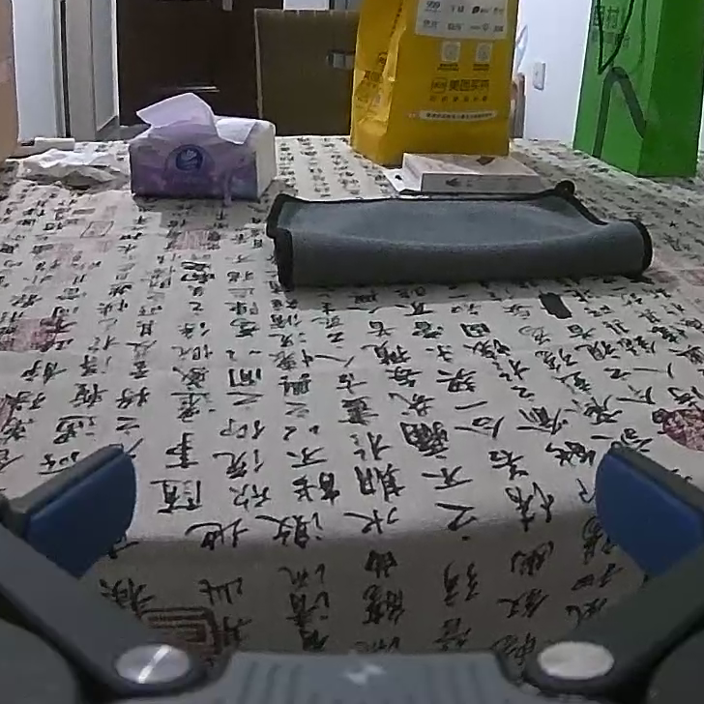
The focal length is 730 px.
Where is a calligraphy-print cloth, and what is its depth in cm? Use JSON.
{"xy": [371, 386], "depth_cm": 38.4}
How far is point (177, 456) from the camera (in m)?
0.316
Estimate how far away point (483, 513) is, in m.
0.287
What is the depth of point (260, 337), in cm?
43.1
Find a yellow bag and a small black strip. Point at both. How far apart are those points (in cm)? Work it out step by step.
Yellow bag: pixel (434, 38), depth ≈ 78.1 cm
Small black strip: pixel (555, 306), depth ≈ 48.8 cm
Offset across the image ≈ 29.3 cm
Depth offset = 78.1 - 48.8 = 29.3 cm
Straight-line distance = √(offset across the image² + depth offset²) = √(29.3² + 29.3²) = 41.4 cm
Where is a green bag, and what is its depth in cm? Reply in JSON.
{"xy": [642, 72], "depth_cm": 84.0}
